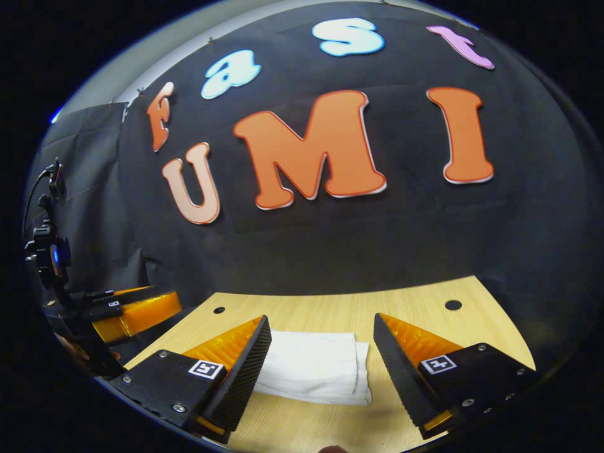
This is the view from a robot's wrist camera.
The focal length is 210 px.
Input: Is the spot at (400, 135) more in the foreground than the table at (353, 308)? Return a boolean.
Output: true
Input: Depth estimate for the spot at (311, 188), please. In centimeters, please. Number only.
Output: 50.9
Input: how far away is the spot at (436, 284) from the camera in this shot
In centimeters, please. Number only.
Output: 52.0
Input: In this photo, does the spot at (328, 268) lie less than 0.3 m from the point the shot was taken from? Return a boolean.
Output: false
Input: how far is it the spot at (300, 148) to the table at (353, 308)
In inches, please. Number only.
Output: 20.9
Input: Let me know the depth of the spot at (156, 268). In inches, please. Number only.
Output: 32.8
